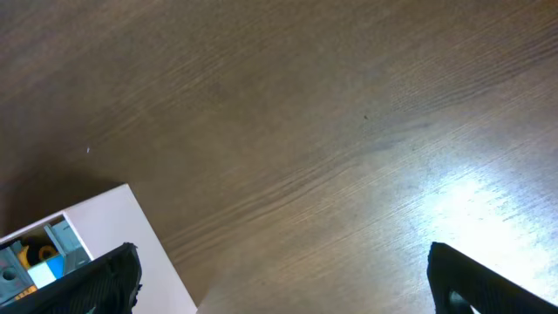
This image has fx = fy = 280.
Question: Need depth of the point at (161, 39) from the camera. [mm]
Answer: 320

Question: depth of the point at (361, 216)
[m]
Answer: 0.343

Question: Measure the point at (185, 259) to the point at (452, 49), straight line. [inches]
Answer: 15.8

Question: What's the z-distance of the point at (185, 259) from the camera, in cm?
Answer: 35.3

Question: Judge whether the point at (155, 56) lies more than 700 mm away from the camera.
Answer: no

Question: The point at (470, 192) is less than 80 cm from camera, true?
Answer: yes

